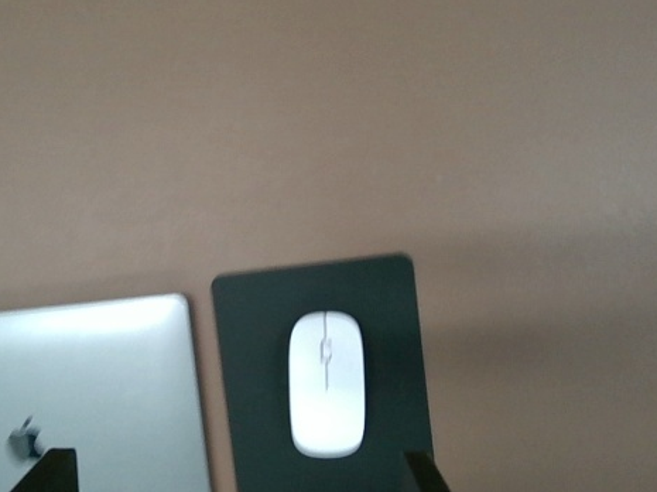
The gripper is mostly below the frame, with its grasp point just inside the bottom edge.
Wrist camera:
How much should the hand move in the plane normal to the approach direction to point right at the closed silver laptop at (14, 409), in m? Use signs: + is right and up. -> [-0.207, -0.078]
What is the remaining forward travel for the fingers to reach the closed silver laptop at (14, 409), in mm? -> 286
